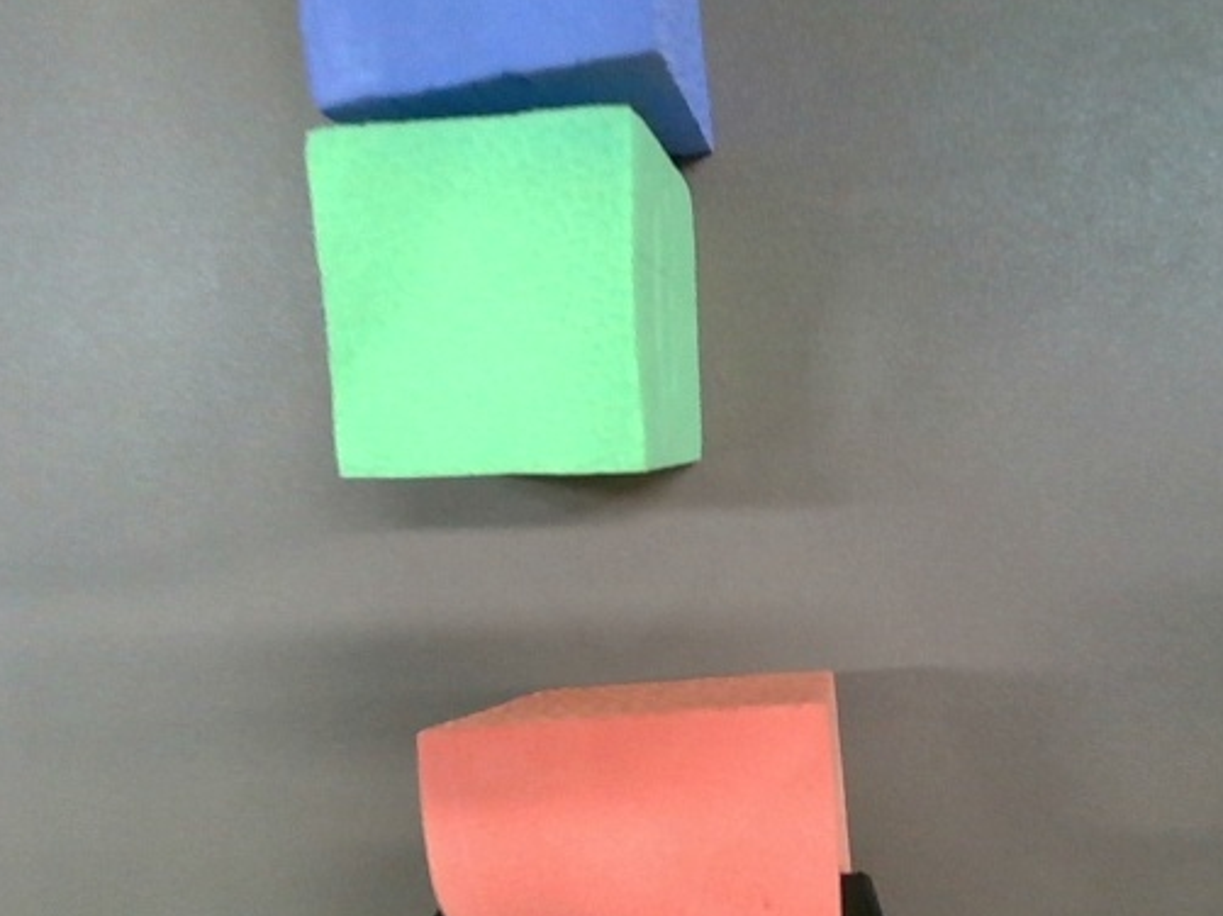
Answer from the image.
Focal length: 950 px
Input: If the centre marker had to be moved to sit on the purple block at (x=393, y=47), should the marker go left or right?
(a) left
(b) right
Output: (a)
Input: Is it accurate to tell a viewer of this photo that the orange block at (x=637, y=844) sits on the left side of the purple block at (x=393, y=47)?
(a) yes
(b) no
Output: (b)
